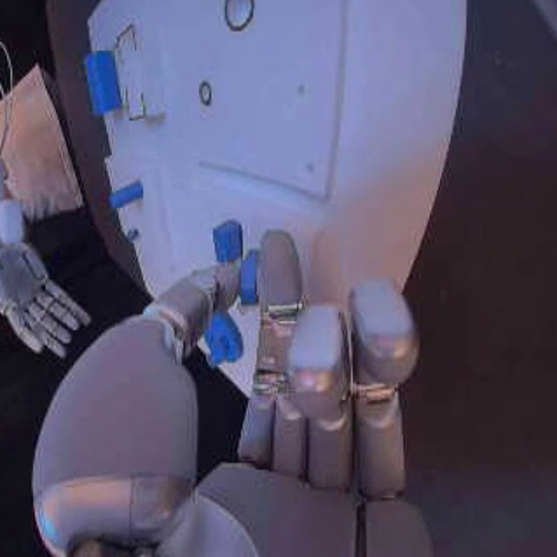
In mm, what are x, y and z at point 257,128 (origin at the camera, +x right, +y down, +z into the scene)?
(-10, -72, 134)

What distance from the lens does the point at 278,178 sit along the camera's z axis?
0.139 metres

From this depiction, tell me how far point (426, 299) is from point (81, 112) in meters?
0.560

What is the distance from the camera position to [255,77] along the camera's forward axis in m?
0.121

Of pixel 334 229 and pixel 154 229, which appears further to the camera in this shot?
pixel 154 229

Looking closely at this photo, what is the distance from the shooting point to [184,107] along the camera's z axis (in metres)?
0.168

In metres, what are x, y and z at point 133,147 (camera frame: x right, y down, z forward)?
(-0.165, -0.135, 0.238)

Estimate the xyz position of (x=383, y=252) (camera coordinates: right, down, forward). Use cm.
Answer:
(5.7, -1.3, 12.6)

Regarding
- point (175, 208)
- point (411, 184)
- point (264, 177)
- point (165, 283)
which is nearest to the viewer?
point (411, 184)

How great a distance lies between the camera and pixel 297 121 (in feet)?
0.392

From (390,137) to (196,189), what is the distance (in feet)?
0.509

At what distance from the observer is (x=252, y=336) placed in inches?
9.39

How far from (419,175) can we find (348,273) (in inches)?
2.39

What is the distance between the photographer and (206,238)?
21.3cm

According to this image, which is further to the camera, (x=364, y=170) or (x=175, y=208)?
(x=175, y=208)

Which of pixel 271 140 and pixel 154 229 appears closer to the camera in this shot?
pixel 271 140

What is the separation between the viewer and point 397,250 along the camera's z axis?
0.397 ft

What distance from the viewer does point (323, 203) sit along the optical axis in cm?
13.5

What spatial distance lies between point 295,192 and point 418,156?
70 millimetres

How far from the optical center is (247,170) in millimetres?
150

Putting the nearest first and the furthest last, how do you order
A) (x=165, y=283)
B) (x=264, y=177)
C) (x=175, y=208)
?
(x=264, y=177) < (x=175, y=208) < (x=165, y=283)

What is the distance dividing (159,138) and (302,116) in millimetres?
159

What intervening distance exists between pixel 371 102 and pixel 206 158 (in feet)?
0.386
